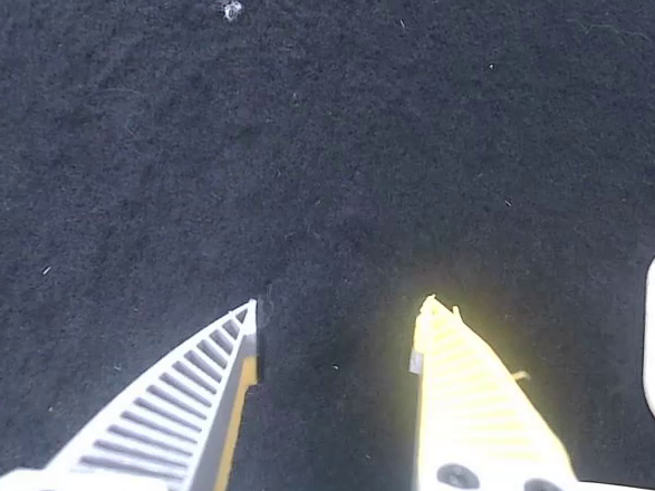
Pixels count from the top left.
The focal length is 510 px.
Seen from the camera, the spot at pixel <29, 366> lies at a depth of 15.6cm.
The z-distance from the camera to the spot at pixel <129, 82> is 19.1cm.
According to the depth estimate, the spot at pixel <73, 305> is 16.3cm from the camera.
